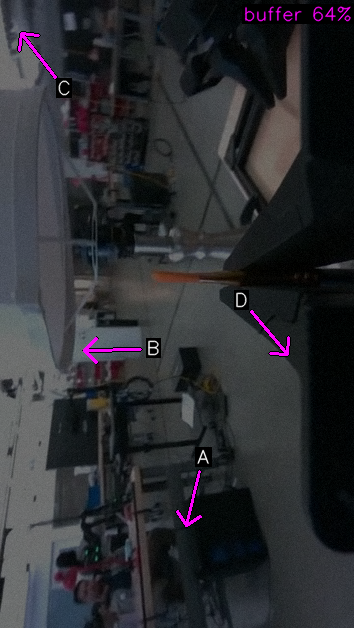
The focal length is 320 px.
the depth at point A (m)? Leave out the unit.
2.2
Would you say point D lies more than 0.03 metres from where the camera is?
yep
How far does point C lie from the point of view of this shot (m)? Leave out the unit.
4.8
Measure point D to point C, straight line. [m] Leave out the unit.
6.8
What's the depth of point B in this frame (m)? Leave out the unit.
5.6
